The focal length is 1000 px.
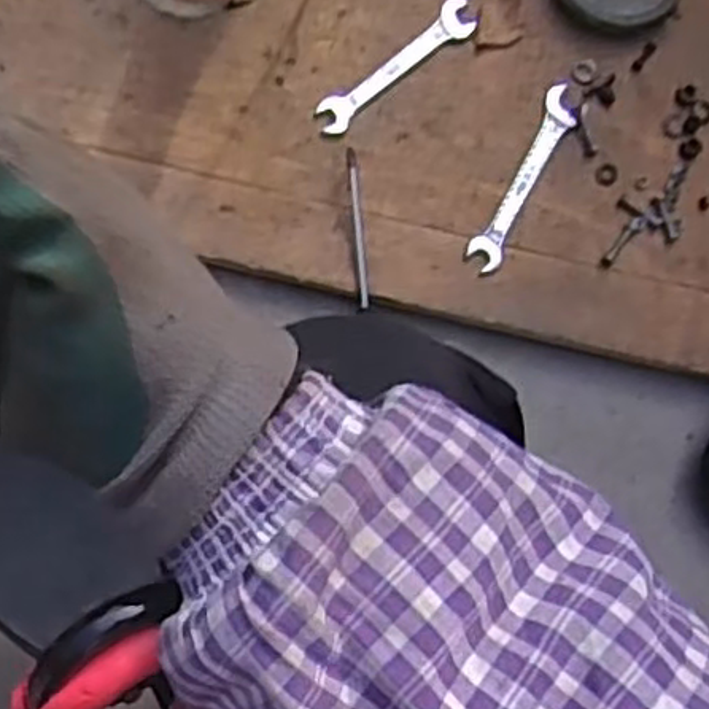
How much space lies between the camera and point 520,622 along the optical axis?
0.267 metres

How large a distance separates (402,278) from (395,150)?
101 millimetres

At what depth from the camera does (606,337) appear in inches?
33.07

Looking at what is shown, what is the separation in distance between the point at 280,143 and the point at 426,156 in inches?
4.58

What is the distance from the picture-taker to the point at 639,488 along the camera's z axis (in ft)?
2.790

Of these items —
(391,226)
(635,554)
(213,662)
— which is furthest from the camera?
(391,226)

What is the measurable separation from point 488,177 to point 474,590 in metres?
0.618

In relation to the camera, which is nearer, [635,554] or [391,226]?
[635,554]

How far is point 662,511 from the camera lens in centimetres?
85.3

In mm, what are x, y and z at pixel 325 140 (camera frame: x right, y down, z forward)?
(-26, -163, 821)

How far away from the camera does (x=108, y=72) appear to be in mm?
800

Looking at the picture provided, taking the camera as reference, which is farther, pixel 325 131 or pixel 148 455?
pixel 325 131

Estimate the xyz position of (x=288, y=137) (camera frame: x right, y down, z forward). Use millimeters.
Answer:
(-55, -165, 816)

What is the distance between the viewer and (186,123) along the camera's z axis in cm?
80.6

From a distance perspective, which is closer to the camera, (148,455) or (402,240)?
(148,455)

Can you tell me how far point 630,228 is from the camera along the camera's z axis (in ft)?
2.812

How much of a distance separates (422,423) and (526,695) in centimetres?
7.7

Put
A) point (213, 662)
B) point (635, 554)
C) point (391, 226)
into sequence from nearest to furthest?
point (213, 662) → point (635, 554) → point (391, 226)

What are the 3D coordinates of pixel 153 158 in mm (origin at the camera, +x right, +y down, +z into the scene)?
(-158, -149, 796)

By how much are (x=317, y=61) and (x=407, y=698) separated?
66.7cm

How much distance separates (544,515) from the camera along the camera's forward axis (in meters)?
0.283

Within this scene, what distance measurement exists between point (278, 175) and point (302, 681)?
23.95 inches

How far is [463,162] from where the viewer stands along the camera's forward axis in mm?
841
